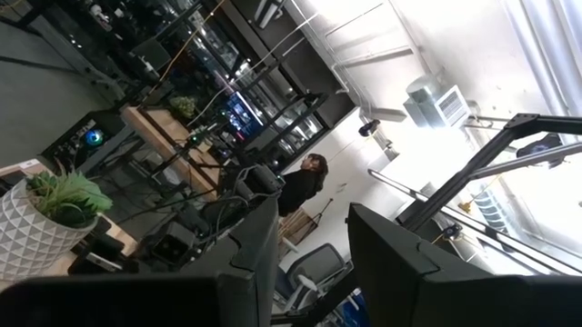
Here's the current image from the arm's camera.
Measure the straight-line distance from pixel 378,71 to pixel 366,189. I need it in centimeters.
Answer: 218.8 cm
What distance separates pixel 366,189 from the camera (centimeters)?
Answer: 555.8 cm
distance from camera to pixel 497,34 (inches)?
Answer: 95.0 in
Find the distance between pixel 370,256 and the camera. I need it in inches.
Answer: 3.3 in
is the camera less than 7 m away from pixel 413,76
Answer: yep
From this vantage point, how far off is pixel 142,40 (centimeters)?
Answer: 430.8 cm
